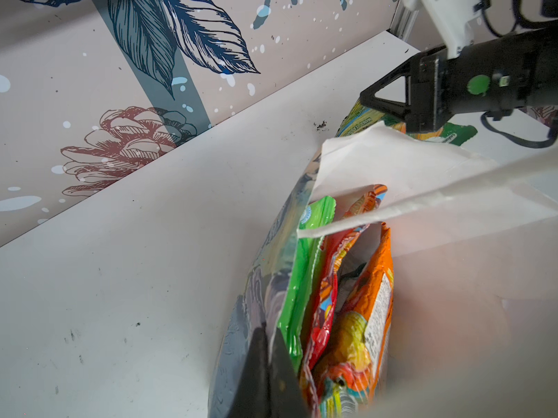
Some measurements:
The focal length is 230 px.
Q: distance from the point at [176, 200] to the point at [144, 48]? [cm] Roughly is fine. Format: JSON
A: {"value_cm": 23}
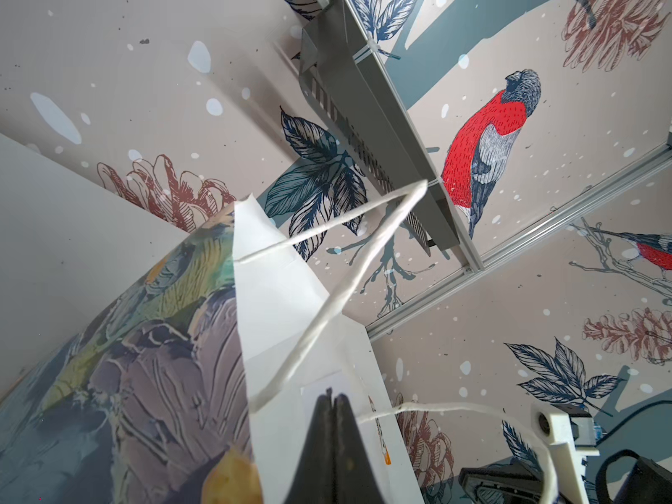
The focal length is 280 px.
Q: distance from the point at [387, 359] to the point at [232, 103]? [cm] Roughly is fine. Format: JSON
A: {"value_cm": 85}
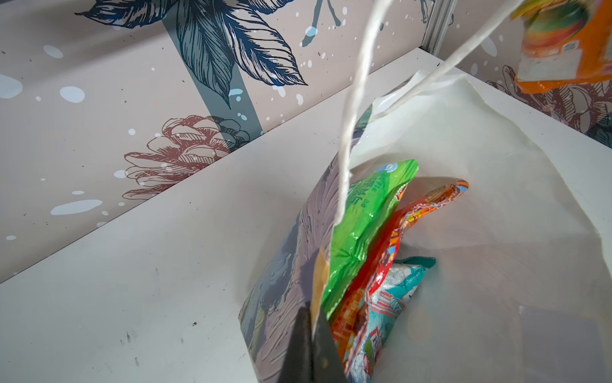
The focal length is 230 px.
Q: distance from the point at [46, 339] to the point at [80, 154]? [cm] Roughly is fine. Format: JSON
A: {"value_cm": 27}
